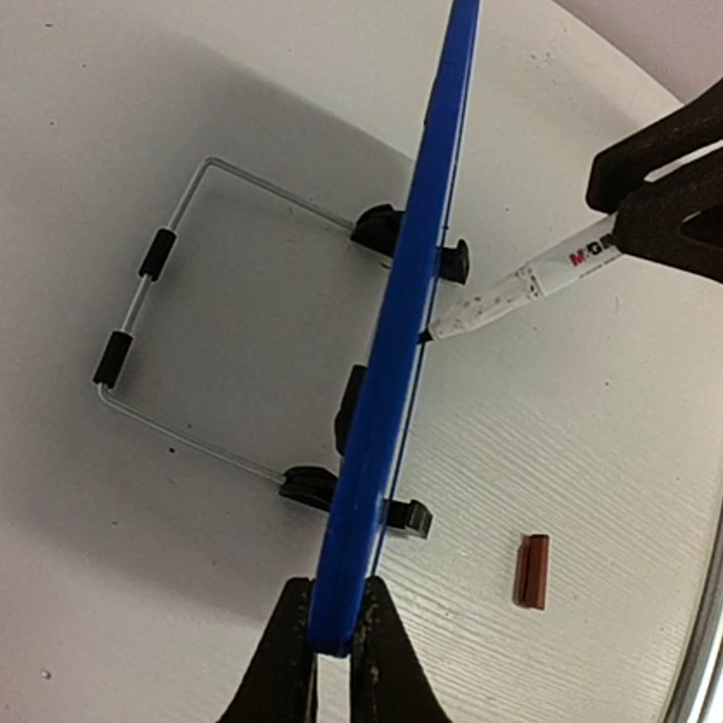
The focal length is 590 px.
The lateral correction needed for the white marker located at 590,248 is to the right.
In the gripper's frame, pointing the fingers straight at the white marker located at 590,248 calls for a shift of 5.9 centimetres right and 4.2 centimetres up.
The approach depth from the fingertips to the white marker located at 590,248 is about 6.0 centimetres.
